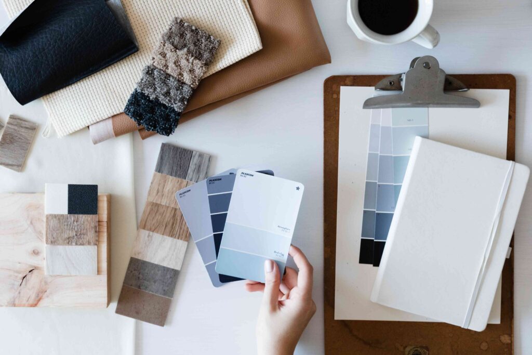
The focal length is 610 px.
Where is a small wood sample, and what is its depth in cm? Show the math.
Pixel: (160, 237)
Endpoints: (140, 318), (181, 148)
Size in the image = √((181 - 140)² + (318 - 148)²) = 175 px
True size ≈ 22.3 cm
Distance from the camera = focal length × true size / size in the image = 610 × 22.3 / 175 = 77.7 cm
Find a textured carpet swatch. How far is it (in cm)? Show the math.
Pixel: (172, 86)
Endpoints: (144, 127), (198, 28)
Size in the image = √((198 - 144)² + (127 - 28)²) = 113 px
True size ≈ 13.4 cm
Distance from the camera = focal length × true size / size in the image = 610 × 13.4 / 113 = 72.3 cm
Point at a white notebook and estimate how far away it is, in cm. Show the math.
Pixel: (450, 234)
Endpoints: (425, 315), (474, 153)
Size in the image = √((474 - 425)² + (315 - 153)²) = 169 px
True size ≈ 20.7 cm
Distance from the camera = focal length × true size / size in the image = 610 × 20.7 / 169 = 74.7 cm
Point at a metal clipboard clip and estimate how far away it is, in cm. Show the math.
Pixel: (421, 88)
Endpoints: (375, 89), (466, 87)
Size in the image = √((466 - 375)² + (89 - 87)²) = 91 px
True size ≈ 11.2 cm
Distance from the camera = focal length × true size / size in the image = 610 × 11.2 / 91 = 75.1 cm
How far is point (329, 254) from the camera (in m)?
0.781
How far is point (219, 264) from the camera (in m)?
0.752
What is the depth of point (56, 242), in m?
0.751
